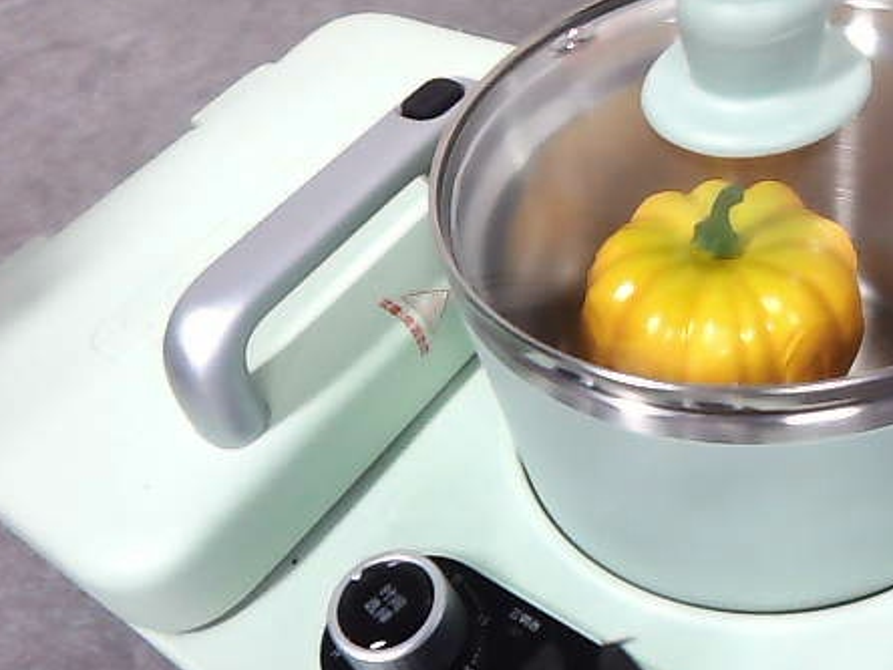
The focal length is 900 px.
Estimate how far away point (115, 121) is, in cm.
55.6
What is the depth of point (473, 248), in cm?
23.2
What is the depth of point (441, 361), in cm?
29.5
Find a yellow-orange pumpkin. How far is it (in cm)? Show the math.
Location: (723, 286)
Opposite edges: (585, 276), (860, 287)
Span in pixels = sqrt((860 - 585)^2 + (287 - 276)^2) = 275 px
Actual span: about 7.7 cm
Depth = focal length * actual span / span in pixels = 900 * 7.7 / 275 = 25.2 cm
